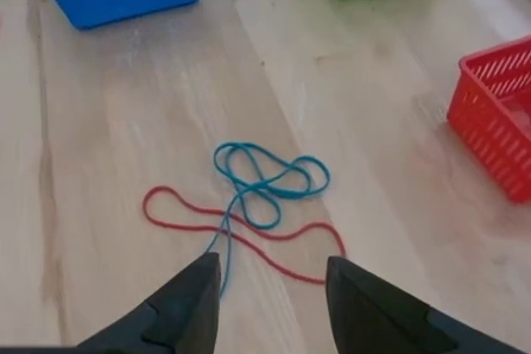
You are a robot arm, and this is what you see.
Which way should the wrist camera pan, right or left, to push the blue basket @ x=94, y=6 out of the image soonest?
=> right
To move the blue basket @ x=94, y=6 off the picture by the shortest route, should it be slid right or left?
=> left
